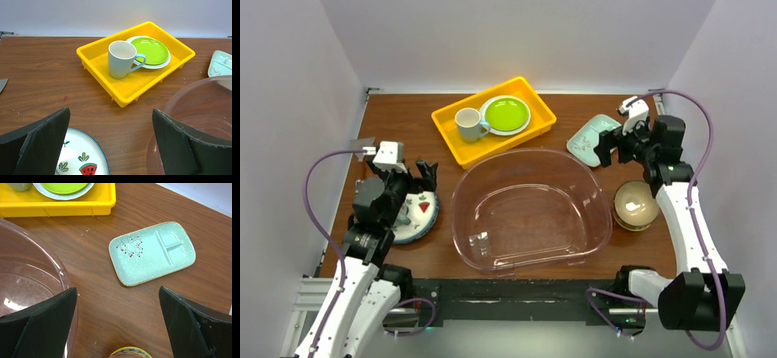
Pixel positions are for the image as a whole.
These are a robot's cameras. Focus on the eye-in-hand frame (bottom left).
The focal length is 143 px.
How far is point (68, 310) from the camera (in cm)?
12.5
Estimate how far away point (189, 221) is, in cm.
42.9
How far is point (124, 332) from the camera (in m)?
0.345
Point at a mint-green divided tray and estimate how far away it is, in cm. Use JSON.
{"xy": [152, 252], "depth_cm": 38.7}
